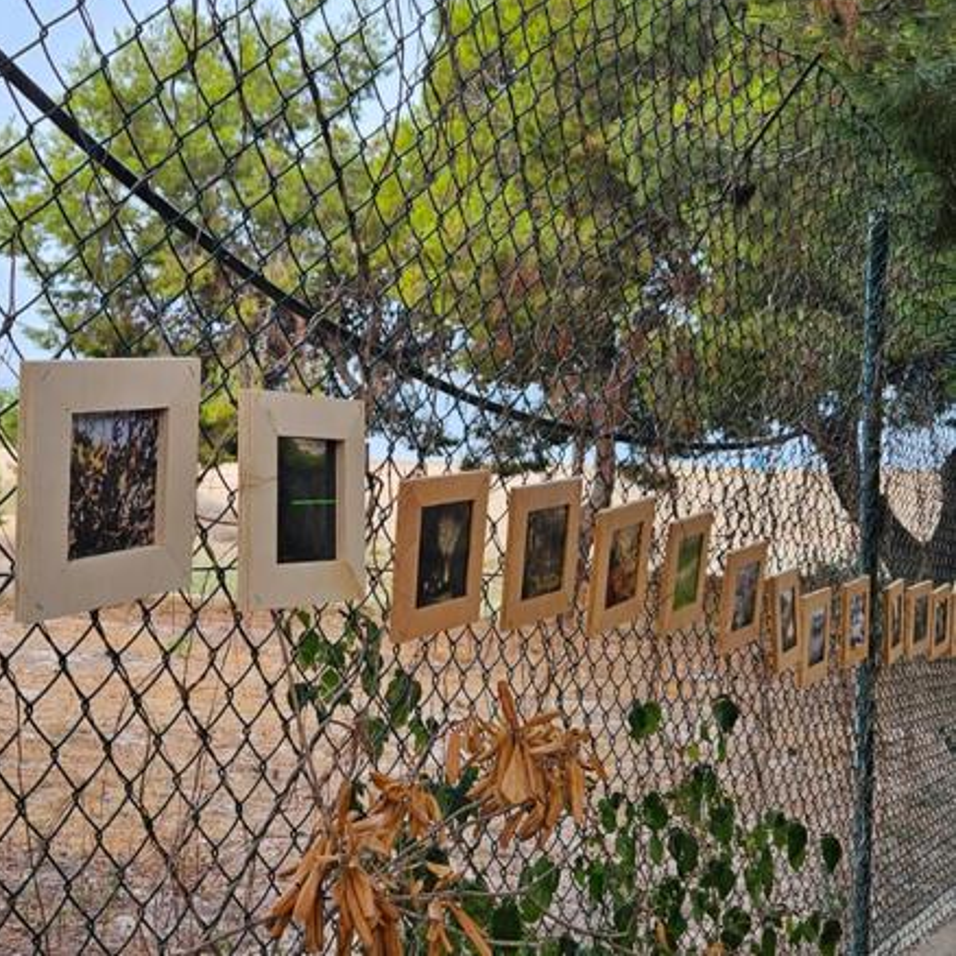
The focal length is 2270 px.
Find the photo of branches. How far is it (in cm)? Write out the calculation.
Position in the image: (112, 481)
Opposite edges: (105, 553), (121, 413)
Span in the image = sqrt((121 - 105)^2 + (553 - 413)^2) = 141 px
Real span ≈ 11.3 cm
Depth = focal length * real span / span in the image = 2270 * 11.3 / 141 = 181.9 cm
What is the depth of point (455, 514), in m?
2.220
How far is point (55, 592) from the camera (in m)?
1.758
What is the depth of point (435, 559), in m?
2.184
